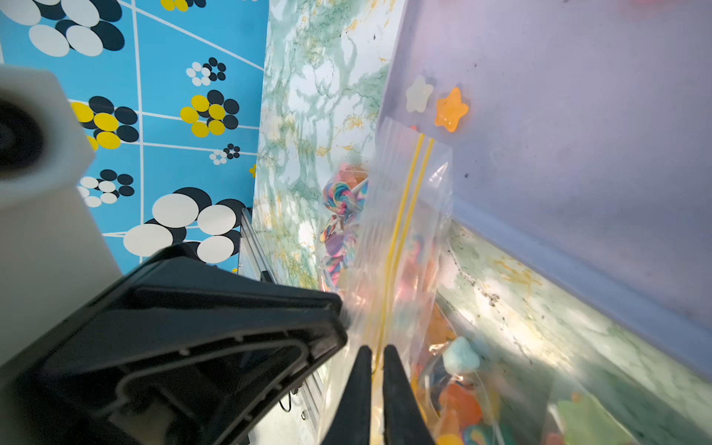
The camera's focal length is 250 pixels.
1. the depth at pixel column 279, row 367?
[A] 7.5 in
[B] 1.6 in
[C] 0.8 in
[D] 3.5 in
D
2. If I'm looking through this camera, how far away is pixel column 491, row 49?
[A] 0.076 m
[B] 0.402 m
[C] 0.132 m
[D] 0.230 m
C
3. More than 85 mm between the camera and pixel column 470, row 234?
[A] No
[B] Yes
B
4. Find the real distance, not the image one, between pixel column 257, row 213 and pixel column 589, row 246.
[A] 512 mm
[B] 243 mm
A
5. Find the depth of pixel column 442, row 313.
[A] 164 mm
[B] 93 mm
A
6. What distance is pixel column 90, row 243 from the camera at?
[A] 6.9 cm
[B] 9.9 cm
B
